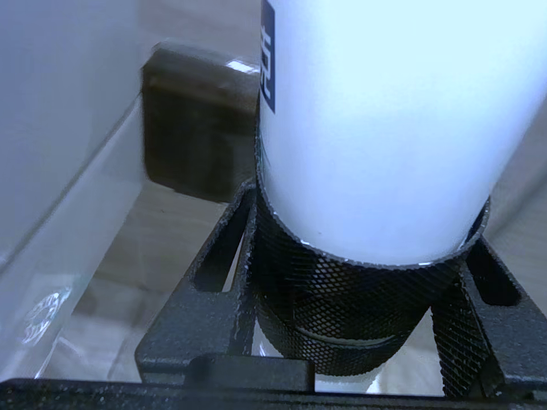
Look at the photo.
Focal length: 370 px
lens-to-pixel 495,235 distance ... 0.330 m
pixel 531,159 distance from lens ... 0.281 m
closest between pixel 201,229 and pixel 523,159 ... pixel 523,159
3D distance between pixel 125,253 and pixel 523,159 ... 0.501 m
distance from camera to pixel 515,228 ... 0.319 m
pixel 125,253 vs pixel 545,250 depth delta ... 0.212 m
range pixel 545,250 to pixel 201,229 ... 0.379 m
